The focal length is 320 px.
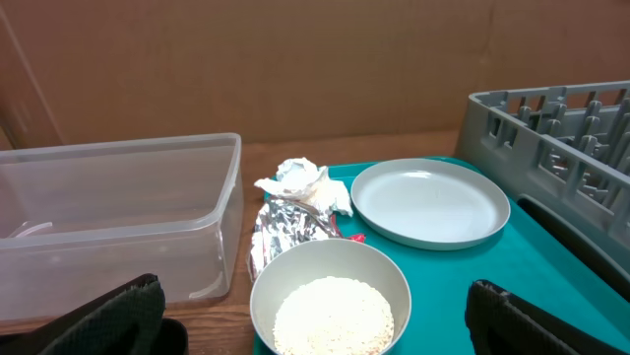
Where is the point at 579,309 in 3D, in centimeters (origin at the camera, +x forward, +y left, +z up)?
(27.1, -22.5, -11.2)

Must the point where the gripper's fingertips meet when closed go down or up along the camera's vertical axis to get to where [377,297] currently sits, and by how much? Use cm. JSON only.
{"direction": "down", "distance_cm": 6.8}

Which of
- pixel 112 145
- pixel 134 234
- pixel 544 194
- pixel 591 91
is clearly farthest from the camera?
pixel 591 91

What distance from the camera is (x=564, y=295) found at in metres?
0.284

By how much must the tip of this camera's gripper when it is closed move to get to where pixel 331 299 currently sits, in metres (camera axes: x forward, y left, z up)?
(0.185, -0.014, -0.072)

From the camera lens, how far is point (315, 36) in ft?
1.770

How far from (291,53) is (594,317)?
0.517m

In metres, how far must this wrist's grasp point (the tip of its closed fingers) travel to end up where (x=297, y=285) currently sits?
0.206

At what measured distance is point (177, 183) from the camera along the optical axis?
16.26 inches

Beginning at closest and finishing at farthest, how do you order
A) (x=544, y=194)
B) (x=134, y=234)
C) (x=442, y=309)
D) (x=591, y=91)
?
(x=134, y=234)
(x=442, y=309)
(x=544, y=194)
(x=591, y=91)

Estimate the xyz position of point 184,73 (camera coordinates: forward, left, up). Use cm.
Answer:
(56.3, 23.4, 18.6)

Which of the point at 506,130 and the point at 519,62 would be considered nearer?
the point at 506,130

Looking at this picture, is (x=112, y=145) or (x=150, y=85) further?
(x=150, y=85)

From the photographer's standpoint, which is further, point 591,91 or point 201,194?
point 591,91

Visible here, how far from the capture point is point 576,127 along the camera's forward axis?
1.700 ft

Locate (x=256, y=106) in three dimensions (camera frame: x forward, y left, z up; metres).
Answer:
(0.596, 0.112, 0.133)

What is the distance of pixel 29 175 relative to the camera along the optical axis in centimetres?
39.2

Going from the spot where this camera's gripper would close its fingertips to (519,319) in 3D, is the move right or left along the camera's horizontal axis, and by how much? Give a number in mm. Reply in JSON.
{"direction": "right", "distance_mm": 47}

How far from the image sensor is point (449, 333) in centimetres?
25.9

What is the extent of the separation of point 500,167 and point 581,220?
124mm

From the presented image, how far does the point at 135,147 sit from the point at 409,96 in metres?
0.462

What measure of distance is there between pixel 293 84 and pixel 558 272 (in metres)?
0.466

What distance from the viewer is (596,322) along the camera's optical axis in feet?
0.852

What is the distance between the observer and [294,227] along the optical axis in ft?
1.057

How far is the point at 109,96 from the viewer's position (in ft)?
1.904

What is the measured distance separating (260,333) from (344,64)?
18.56 inches

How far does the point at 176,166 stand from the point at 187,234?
0.184 m
